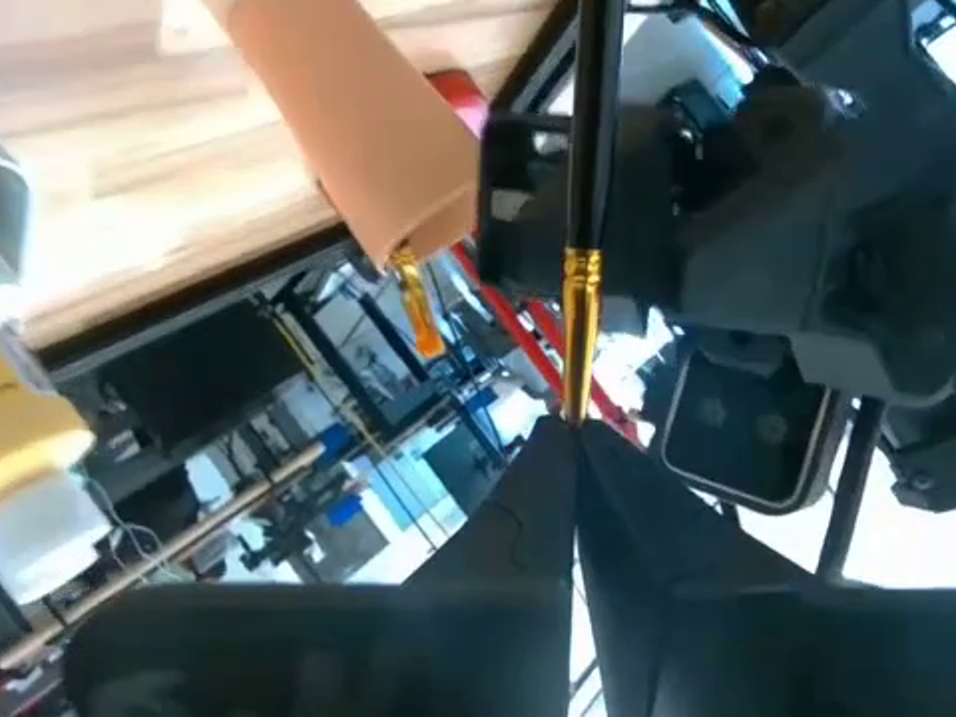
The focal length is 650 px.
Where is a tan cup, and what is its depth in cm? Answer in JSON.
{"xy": [389, 146], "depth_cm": 27.5}
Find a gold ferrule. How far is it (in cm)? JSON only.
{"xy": [582, 259], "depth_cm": 10.2}
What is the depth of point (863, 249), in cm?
13.3
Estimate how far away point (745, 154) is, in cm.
16.8
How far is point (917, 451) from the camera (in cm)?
22.5
